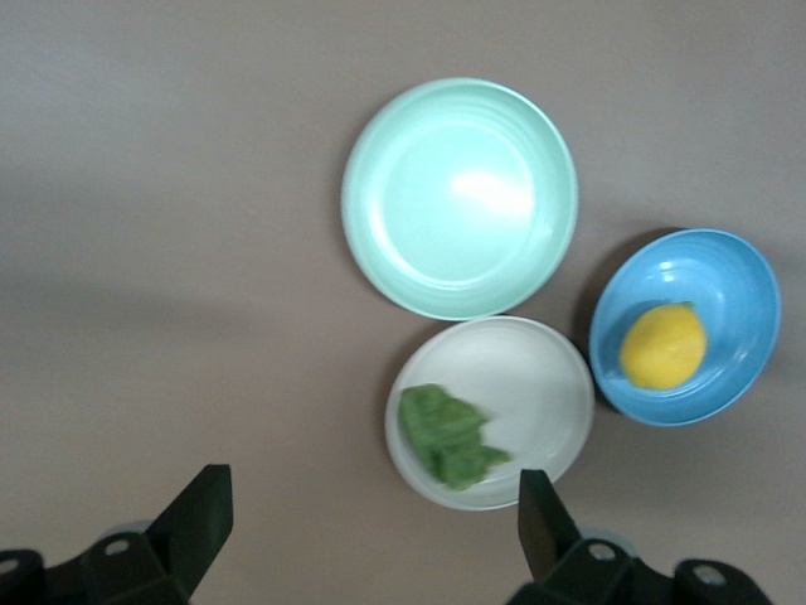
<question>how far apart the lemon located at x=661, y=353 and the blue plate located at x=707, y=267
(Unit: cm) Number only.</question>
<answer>10.2</answer>
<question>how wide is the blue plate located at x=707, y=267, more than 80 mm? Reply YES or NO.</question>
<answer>YES</answer>
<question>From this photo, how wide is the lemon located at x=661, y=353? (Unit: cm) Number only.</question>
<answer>7.7</answer>
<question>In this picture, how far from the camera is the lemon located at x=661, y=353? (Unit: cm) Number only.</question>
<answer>43.0</answer>
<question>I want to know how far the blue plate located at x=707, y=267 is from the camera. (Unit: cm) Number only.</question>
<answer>45.9</answer>
